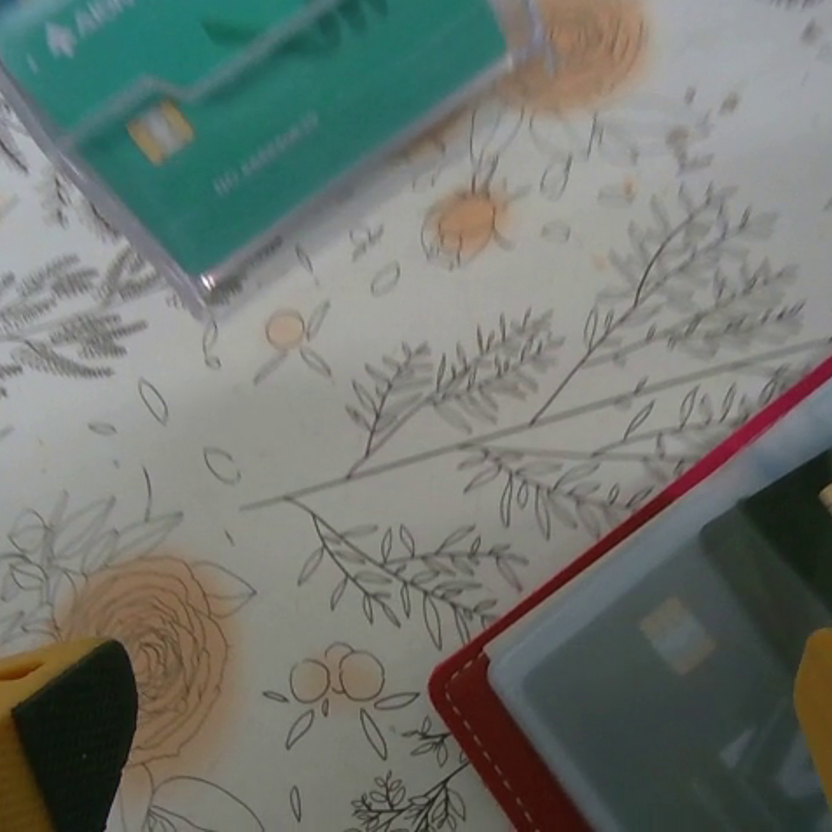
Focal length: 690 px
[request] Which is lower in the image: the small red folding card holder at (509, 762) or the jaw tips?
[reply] the small red folding card holder at (509, 762)
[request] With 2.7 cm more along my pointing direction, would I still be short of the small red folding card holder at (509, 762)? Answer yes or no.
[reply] no
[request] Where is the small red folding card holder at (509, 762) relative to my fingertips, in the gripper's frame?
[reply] right 0.9 cm, down 3.7 cm, forward 1.4 cm
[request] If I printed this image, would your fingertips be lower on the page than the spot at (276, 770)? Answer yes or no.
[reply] no
